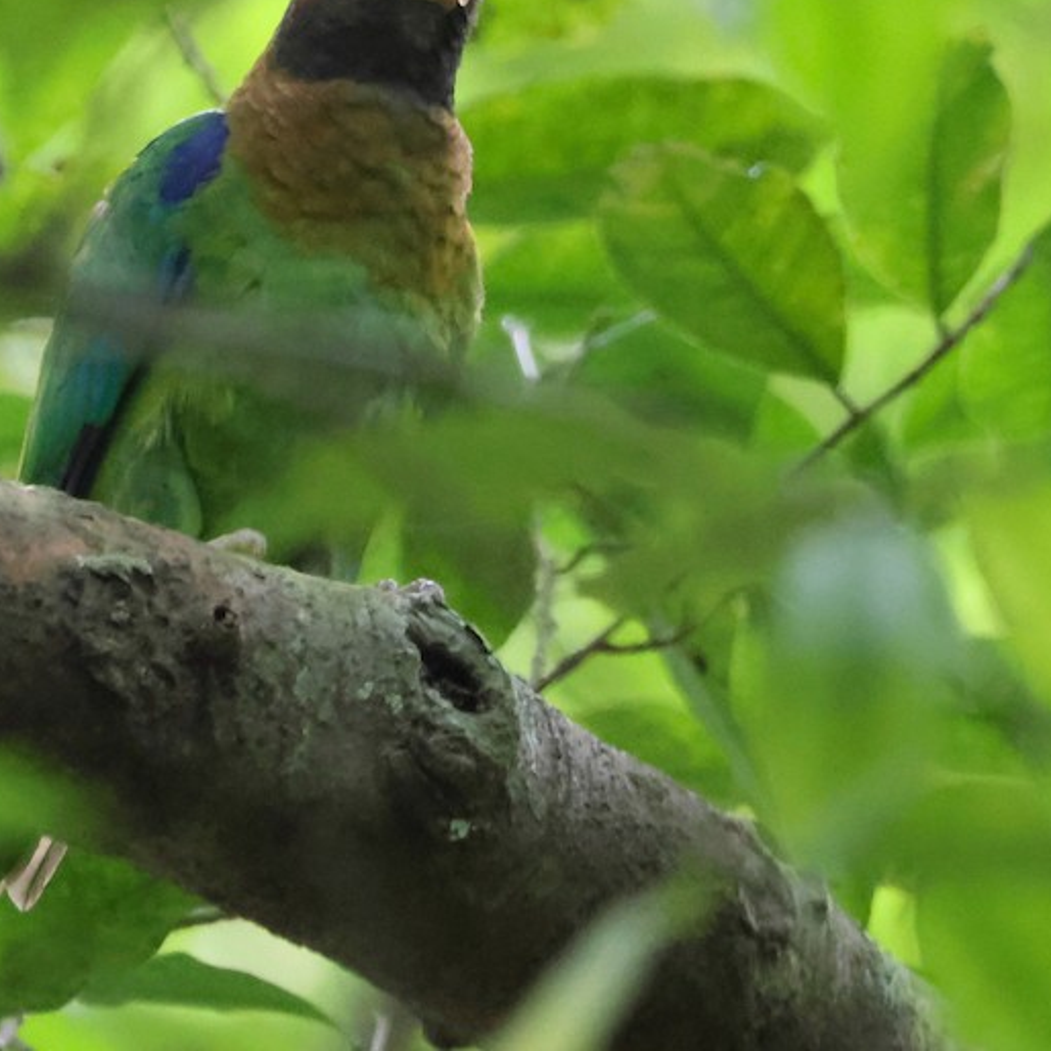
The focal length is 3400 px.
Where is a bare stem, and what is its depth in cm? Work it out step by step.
Position in the image: (923, 362)
Edge pixels: (794, 471), (1037, 248)
Apparent size = √((1037 − 794)² + (471 − 248)²) = 330 px
Real size ≈ 6.1 cm
Distance from the camera = focal length × real size ÷ apparent size = 3400 × 6.1 ÷ 330 = 62.8 cm
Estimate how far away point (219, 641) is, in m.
0.581
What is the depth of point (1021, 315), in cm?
62.6
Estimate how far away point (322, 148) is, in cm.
84.9
